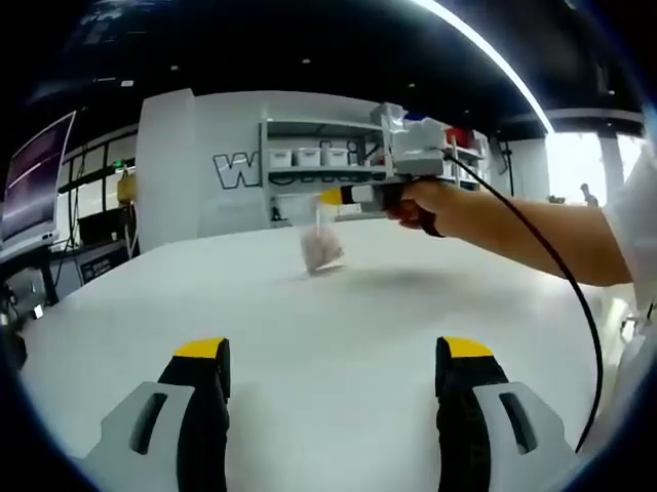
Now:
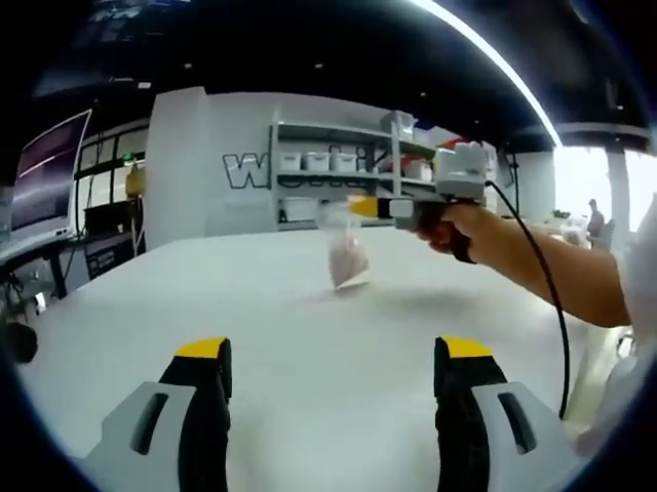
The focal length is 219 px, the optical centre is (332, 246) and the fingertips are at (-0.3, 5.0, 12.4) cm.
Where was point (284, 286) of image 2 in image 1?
[274, 279]
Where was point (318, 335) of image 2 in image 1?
[305, 325]
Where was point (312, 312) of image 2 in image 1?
[300, 301]
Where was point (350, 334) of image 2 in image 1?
[337, 322]
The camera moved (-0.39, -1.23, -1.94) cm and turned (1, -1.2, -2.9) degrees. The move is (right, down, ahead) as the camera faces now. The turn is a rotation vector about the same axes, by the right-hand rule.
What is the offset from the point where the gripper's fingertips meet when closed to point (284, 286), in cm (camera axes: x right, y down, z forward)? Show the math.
Match in image 1: (274, 279)
Lens distortion: small
With the camera's turn undone = (274, 279) rotated by (-1, 1.2, 2.9) degrees = (277, 280)
Shift in x = 277 - 284 = -7 px, too small to triangulate
Estimated depth ≈ 34.7 cm
Right of the camera ≈ -7.7 cm
Down from the camera ≈ 6.6 cm
From the fingertips = (right, down, depth) - fingertips = (-7.7, 6.6, 34.7) - (-0.3, 5.0, 12.4) = (-7.4, 1.6, 22.3) cm
Between the fingers? no
